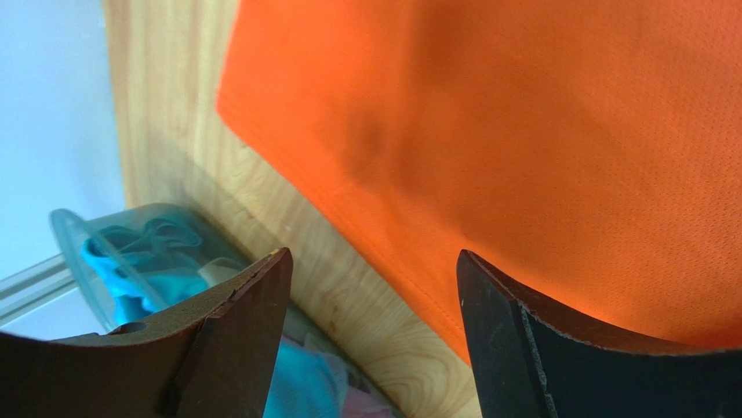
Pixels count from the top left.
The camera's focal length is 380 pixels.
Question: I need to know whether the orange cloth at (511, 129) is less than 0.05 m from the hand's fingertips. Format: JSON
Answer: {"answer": false}

